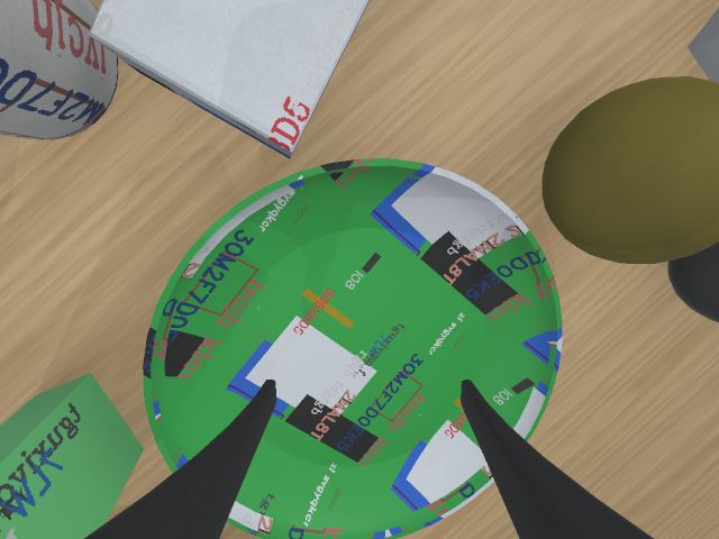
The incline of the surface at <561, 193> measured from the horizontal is 89 degrees.
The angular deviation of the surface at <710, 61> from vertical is 0 degrees.
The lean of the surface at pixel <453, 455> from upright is 59 degrees.
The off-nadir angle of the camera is 18 degrees.
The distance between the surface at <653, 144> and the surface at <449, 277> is 3.3 inches.
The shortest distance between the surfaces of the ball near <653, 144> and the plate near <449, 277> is 0.4 inches.
